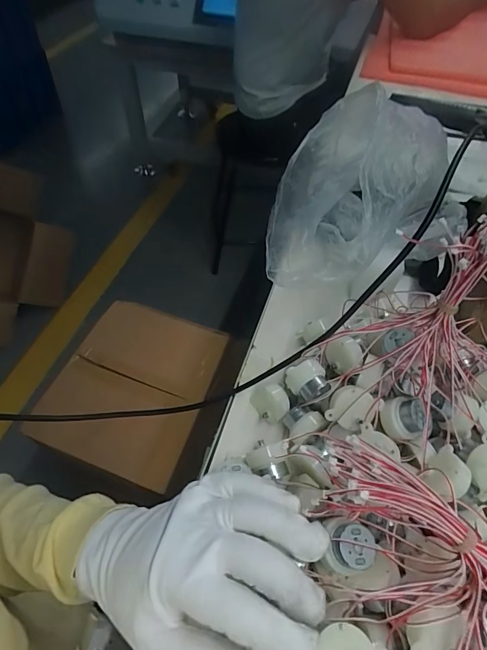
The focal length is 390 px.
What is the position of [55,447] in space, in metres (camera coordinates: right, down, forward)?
(-0.269, 0.175, 0.557)

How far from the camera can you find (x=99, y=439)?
0.563 metres

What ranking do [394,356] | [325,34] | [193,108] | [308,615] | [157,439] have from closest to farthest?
[308,615], [394,356], [157,439], [325,34], [193,108]

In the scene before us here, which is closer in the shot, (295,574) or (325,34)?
(295,574)

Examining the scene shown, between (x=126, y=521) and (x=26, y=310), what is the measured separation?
1121mm

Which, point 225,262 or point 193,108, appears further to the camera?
point 193,108

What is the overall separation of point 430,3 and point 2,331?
138.6 centimetres

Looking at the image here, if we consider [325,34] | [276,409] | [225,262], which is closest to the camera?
[276,409]

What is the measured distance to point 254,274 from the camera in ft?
4.776

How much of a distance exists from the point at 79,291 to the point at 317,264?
185.0cm

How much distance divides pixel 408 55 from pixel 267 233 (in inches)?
28.84

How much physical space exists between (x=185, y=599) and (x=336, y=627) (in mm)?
83

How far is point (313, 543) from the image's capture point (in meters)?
0.227

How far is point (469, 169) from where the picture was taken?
1.800ft

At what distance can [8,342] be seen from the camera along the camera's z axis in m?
1.177

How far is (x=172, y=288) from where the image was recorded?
1585mm

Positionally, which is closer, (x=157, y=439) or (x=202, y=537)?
(x=202, y=537)

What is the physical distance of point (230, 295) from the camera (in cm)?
154.4

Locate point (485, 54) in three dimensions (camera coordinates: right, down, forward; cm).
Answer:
(61.0, -68.2, 98.4)

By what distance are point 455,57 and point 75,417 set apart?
3.712 feet

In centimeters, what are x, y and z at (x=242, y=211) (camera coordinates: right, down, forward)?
(-0.4, -47.4, 163.0)

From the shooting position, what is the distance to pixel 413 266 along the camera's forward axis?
0.442 m

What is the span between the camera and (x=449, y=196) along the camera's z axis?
1.555ft
